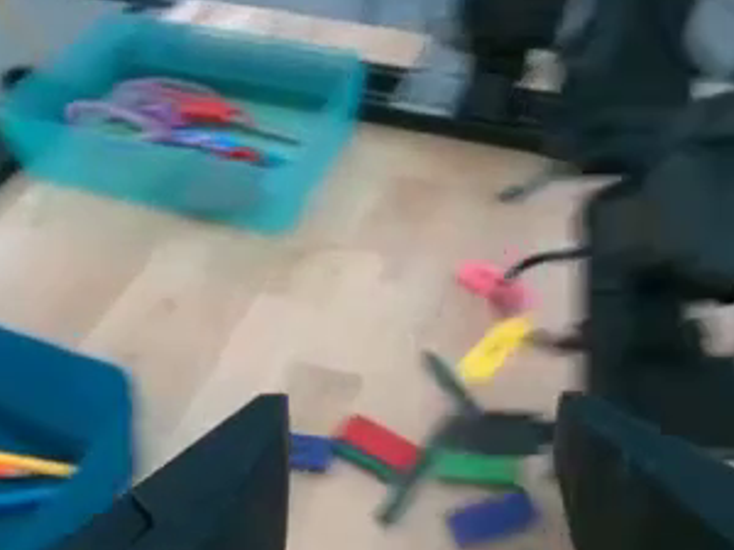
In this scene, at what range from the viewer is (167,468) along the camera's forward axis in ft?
0.26

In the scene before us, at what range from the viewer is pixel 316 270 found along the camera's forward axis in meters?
0.58

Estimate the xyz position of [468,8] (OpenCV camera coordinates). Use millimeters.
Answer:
(81, -214, 641)

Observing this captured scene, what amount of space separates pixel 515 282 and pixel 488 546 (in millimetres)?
211

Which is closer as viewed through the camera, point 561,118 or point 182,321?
point 561,118

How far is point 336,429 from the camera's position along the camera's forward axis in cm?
48.0

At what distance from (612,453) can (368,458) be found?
38.1 centimetres

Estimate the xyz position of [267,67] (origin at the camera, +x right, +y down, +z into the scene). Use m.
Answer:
(-0.091, -0.190, 0.728)

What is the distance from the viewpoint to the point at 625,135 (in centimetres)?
38.2

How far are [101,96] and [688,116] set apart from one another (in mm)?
560

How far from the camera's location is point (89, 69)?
28.05 inches

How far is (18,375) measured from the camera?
45.6cm

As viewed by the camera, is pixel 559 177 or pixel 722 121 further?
pixel 559 177

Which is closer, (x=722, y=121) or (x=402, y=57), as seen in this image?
(x=722, y=121)

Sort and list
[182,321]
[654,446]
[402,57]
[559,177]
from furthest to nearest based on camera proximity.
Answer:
[402,57] → [559,177] → [182,321] → [654,446]

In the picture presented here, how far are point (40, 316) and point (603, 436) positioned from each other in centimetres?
52.1

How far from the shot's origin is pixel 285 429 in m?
0.10

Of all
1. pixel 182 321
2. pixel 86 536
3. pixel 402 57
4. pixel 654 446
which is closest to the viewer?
pixel 86 536

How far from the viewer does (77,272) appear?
579 mm

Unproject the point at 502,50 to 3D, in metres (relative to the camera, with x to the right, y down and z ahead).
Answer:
(0.112, -0.187, 0.665)

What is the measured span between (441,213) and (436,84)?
0.17 meters

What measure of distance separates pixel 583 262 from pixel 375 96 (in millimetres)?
377

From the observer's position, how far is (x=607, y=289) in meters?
0.38
